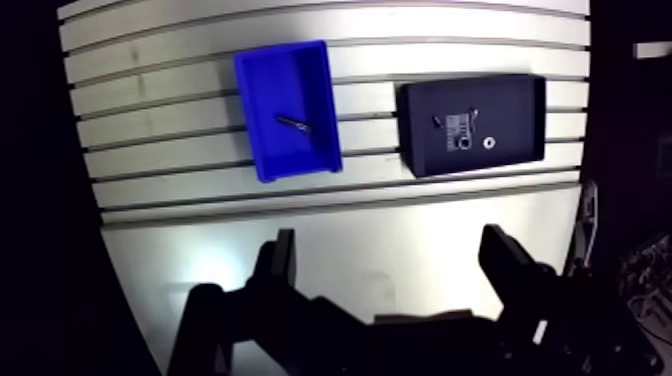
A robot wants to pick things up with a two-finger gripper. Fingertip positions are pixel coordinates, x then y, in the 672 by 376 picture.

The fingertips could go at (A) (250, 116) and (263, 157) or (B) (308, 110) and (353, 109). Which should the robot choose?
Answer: B

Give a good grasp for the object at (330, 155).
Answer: [[310, 108], [349, 94]]

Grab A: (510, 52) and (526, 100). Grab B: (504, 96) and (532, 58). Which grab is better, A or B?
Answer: B

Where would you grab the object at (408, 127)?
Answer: [[472, 69], [474, 91]]

